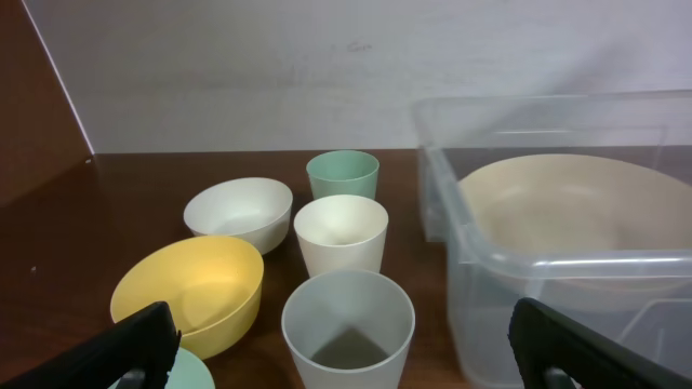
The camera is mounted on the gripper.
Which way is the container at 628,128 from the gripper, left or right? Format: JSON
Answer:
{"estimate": "right"}
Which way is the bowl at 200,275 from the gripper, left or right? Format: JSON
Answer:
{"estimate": "left"}
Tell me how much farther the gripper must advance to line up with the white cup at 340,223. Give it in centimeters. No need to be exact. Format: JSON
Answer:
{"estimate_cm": 22}
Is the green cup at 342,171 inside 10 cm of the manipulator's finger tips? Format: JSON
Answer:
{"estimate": false}
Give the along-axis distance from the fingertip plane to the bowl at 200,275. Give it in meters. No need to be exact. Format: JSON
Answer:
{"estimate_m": 0.20}
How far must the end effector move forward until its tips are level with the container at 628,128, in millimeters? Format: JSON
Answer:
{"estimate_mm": 313}
